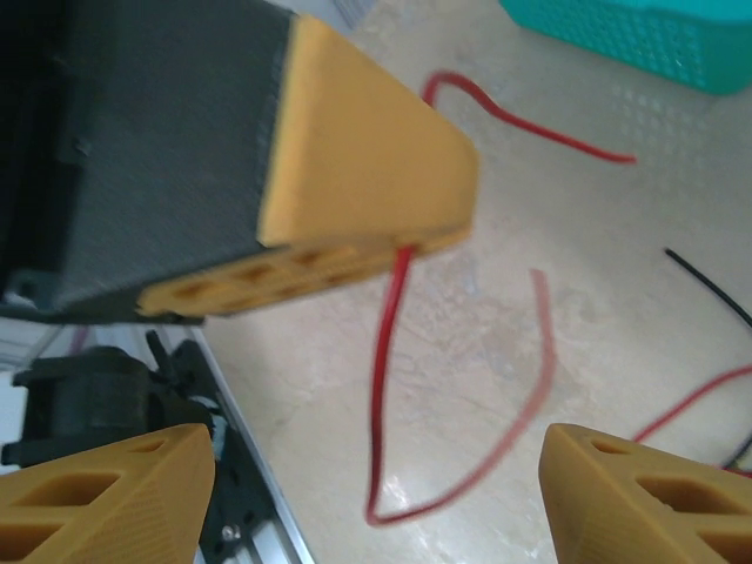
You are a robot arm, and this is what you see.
How far must I push the gripper forward so the fingertips line up with the teal basket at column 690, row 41?
Answer: 8.7 in.
In image terms, is the teal basket left of the end effector? True or false?
Answer: False.
How far is the teal basket displaced vertically from the end effector's aim, in the end effector frame?
Answer: Up by 3.0 in.
